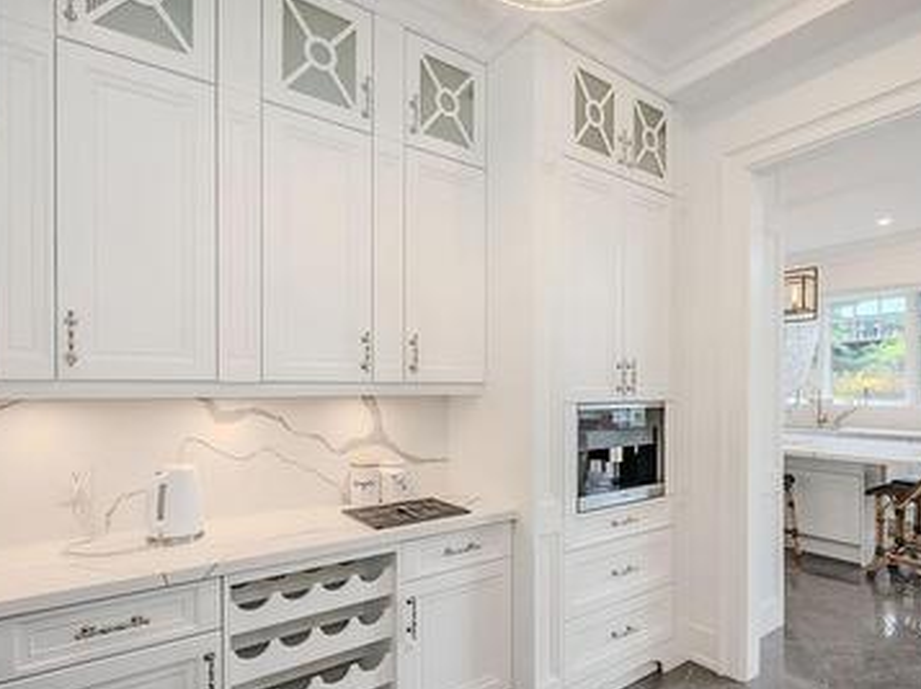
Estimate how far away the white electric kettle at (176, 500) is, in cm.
176.9
